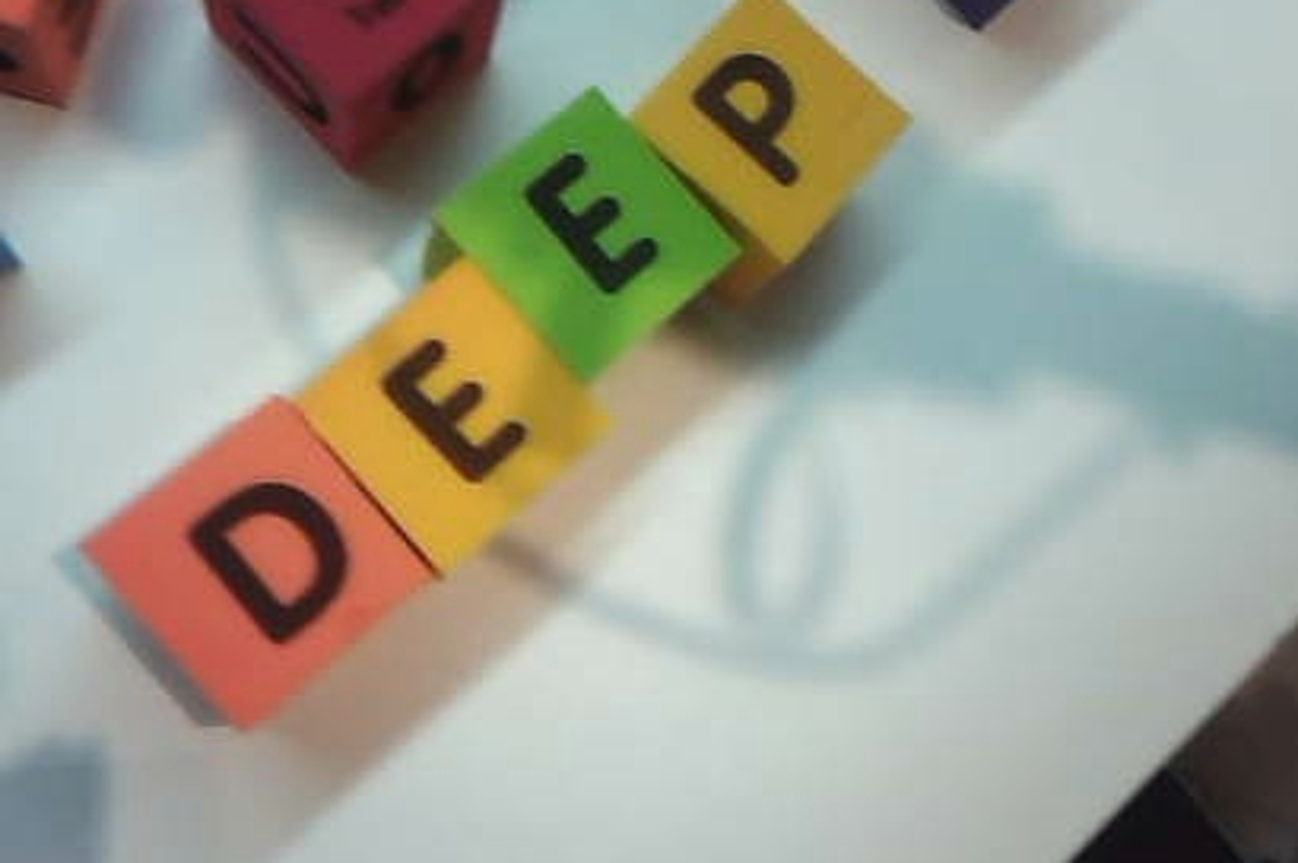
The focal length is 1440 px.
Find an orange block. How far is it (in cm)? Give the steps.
Location: (261, 563)
Edge pixels: (163, 639), (353, 480)
Size in pixels = √((353 − 163)² + (639 − 480)²) = 248 px
Real size ≈ 4.9 cm
Depth = focal length × real size / size in pixels = 1440 × 4.9 / 248 = 28.5 cm
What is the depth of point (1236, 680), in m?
0.391
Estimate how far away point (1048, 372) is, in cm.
39.5
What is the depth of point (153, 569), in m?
0.292
